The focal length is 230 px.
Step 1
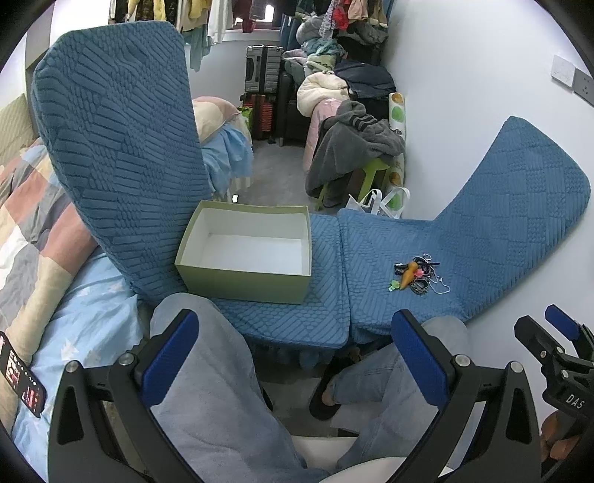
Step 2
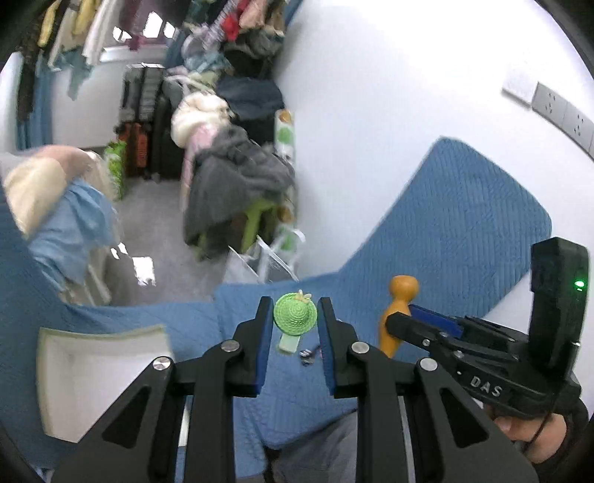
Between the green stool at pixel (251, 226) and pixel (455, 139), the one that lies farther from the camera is the green stool at pixel (251, 226).
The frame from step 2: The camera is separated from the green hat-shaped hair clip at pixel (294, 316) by 11.6 cm.
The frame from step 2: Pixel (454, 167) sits 38.6 cm from the camera.
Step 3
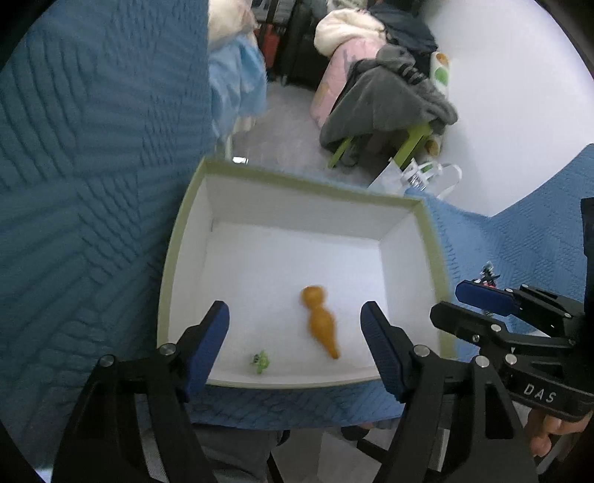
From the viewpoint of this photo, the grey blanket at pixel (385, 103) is 60.6 cm away.
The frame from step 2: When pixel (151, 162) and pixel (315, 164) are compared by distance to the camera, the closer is pixel (315, 164).
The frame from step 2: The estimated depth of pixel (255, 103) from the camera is 101.5 cm.
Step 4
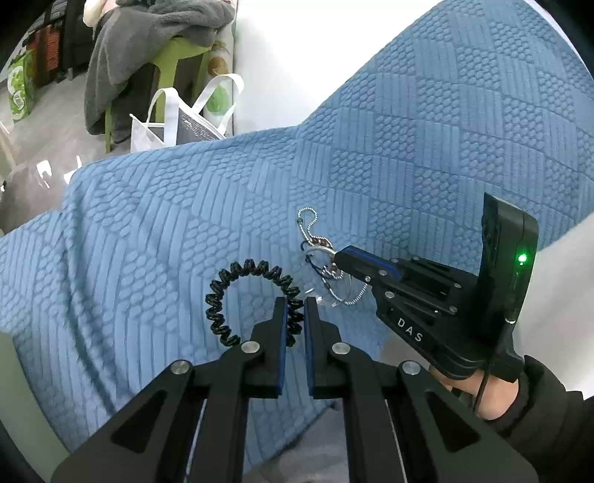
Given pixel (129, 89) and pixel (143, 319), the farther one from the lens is pixel (129, 89).
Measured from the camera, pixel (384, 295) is 13.8 cm away.
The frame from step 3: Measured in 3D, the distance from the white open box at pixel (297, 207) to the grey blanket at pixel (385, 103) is 63.7 cm.
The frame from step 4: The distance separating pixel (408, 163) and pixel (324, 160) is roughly 12.3 cm.
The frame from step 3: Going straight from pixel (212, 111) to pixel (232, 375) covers 35.2 cm.
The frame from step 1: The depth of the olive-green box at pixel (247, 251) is 52.5 cm.
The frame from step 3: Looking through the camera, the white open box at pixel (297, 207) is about 24.3 cm away.
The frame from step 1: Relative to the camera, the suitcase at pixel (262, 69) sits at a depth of 130.3 cm.
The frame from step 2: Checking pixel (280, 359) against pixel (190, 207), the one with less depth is pixel (280, 359).
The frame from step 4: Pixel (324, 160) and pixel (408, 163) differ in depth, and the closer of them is pixel (408, 163).
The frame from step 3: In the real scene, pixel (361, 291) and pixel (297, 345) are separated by 10.8 cm, point to point.
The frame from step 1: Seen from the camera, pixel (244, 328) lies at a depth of 40.7 cm.
